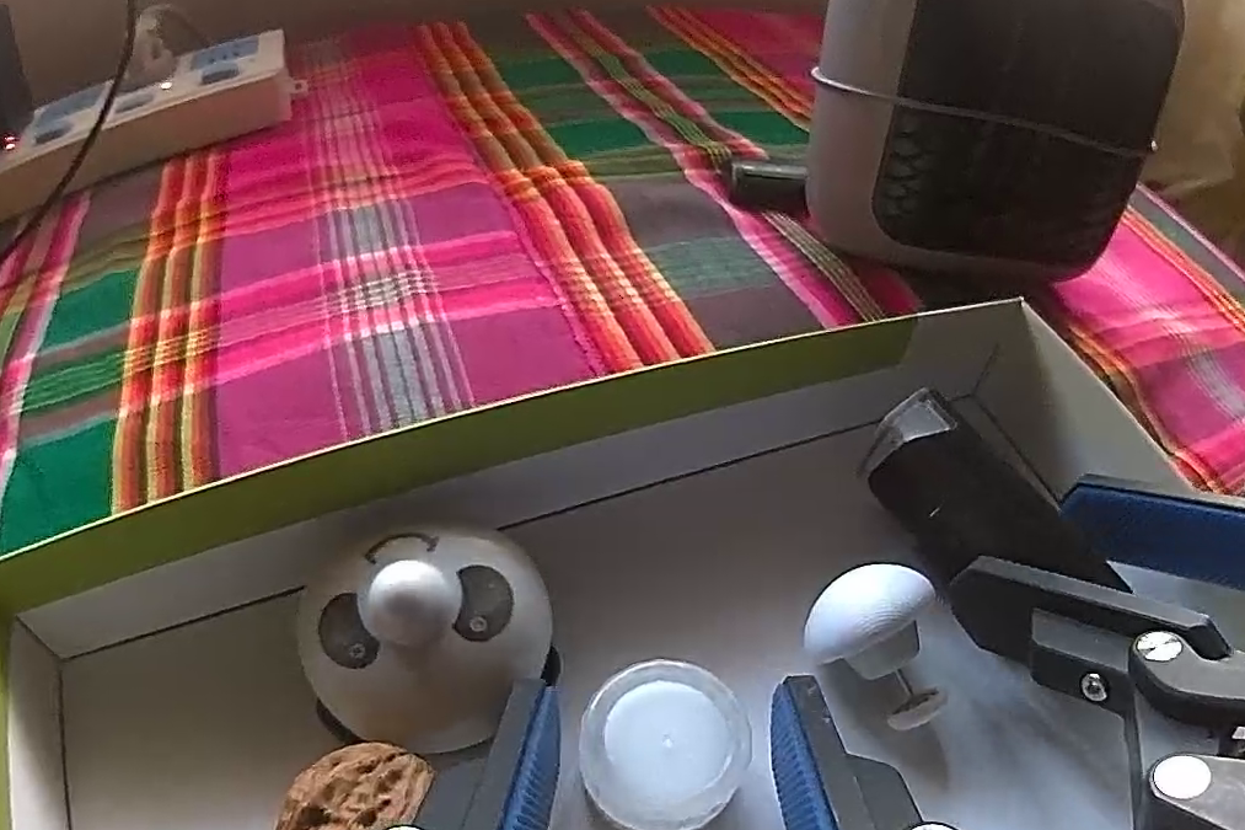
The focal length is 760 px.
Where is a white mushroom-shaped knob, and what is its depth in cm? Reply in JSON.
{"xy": [864, 616], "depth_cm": 12.7}
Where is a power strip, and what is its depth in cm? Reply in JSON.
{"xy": [230, 89], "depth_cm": 24.0}
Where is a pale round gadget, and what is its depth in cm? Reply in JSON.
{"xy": [420, 627], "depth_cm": 11.7}
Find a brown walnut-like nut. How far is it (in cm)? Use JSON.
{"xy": [359, 788], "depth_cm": 9.8}
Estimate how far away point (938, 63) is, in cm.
16.9
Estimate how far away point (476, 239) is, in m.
0.218
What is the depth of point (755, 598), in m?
0.151
